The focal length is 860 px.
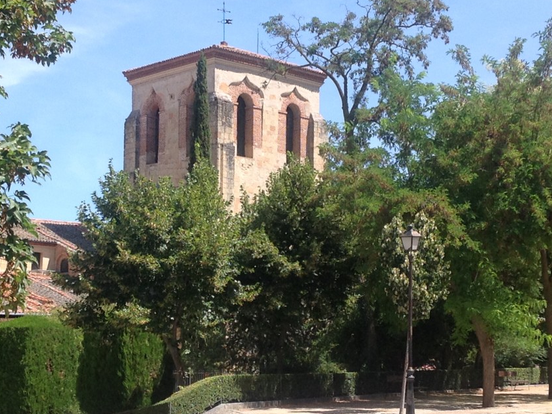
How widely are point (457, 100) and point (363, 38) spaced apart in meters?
15.8

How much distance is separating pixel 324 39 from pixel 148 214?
19987 millimetres

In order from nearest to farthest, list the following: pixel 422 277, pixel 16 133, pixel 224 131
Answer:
1. pixel 16 133
2. pixel 422 277
3. pixel 224 131

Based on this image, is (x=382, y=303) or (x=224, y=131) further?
(x=224, y=131)

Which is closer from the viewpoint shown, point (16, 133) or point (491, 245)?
point (16, 133)

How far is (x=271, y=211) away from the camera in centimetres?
3030

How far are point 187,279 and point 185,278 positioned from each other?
7cm

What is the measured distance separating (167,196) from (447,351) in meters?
14.1

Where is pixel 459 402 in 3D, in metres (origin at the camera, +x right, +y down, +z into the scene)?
(6.23, 6.63, 29.30)

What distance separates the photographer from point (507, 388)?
1516 inches

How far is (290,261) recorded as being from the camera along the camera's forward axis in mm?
28876

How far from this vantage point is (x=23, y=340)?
30545mm

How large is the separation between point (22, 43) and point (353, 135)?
20.4m

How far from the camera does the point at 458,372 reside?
3510 centimetres

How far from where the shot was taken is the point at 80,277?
87.5 ft

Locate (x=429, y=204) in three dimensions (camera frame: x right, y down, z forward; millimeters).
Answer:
(4513, -67, 25417)

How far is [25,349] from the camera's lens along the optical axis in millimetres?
30357

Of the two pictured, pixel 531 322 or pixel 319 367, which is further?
pixel 319 367

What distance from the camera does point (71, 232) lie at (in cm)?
5942

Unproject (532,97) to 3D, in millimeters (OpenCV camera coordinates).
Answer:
(7776, -3315, 26236)

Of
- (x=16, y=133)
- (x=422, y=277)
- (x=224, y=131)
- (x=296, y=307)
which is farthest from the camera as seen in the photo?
(x=224, y=131)

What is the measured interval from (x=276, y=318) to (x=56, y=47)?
56.8 ft

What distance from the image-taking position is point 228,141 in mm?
53048
